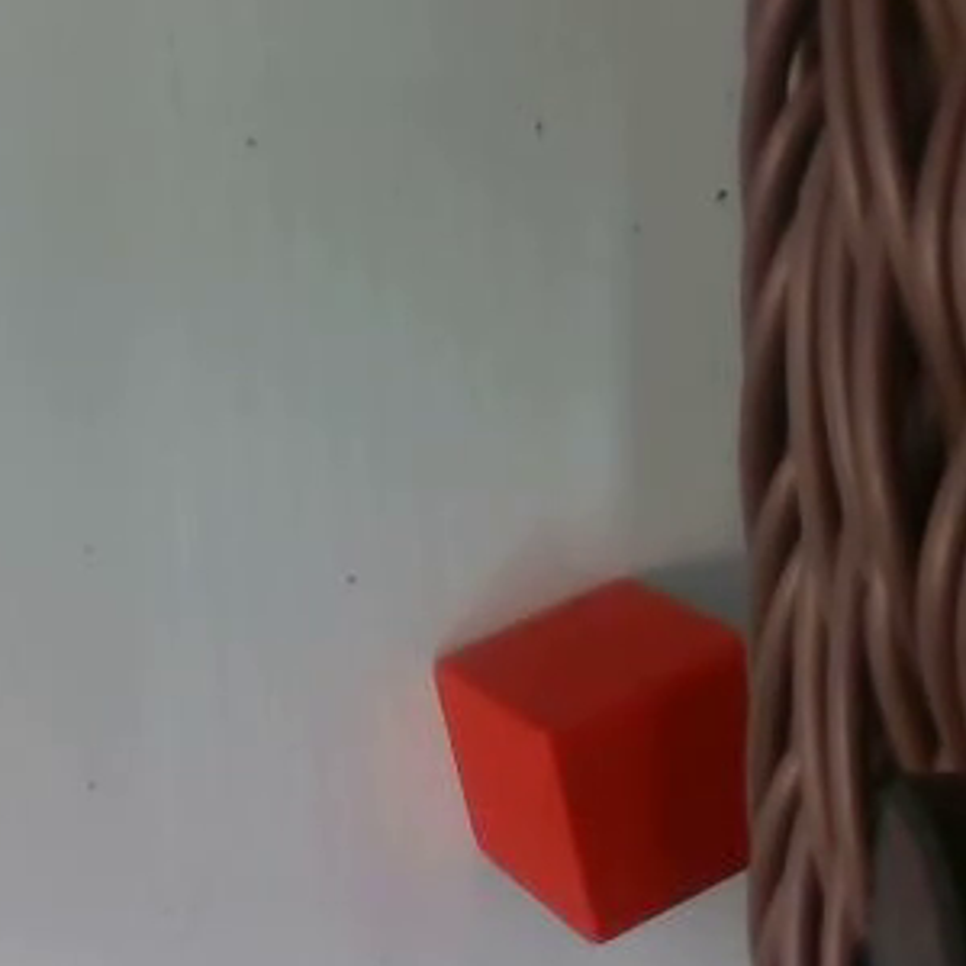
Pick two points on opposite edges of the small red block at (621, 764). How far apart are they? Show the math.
Actual span ≈ 4.1 cm
Endpoints: (579, 593), (659, 915)
Apparent span = √((659 − 579)² + (915 − 593)²) = 332 px
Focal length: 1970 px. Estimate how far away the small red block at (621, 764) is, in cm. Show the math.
Distance from the camera = focal length × actual span ÷ apparent span = 1970 × 4.1 ÷ 332 = 24.3 cm
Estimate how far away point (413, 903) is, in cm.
25.5
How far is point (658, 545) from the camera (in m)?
0.261
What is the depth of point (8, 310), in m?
0.221
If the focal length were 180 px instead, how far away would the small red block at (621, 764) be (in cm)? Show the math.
Distance from the camera = focal length × actual span ÷ apparent span = 180 × 4.1 ÷ 332 = 2.2 cm
